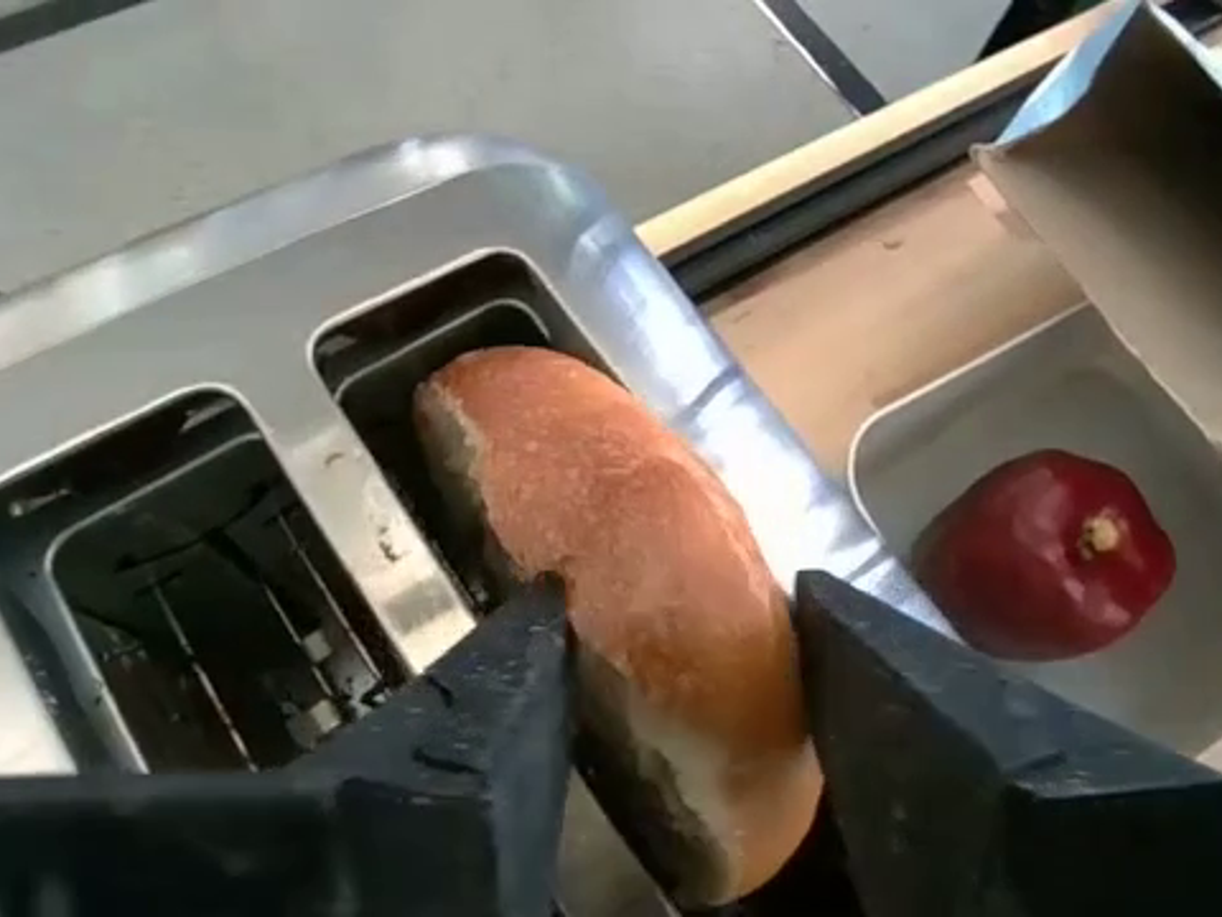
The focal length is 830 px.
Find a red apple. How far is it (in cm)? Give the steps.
Position in the image: (1045, 548)
Opposite edges: (983, 479), (1114, 642)
Span in the image = sqrt((1114 - 983)^2 + (642 - 479)^2) = 209 px
Physical span ≈ 6.2 cm
Distance from the camera = focal length * physical span / span in the image = 830 * 6.2 / 209 = 24.6 cm
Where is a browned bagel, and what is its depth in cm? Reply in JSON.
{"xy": [619, 548], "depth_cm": 9.7}
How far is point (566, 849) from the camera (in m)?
0.100
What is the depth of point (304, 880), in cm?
3.6
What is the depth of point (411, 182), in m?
0.139
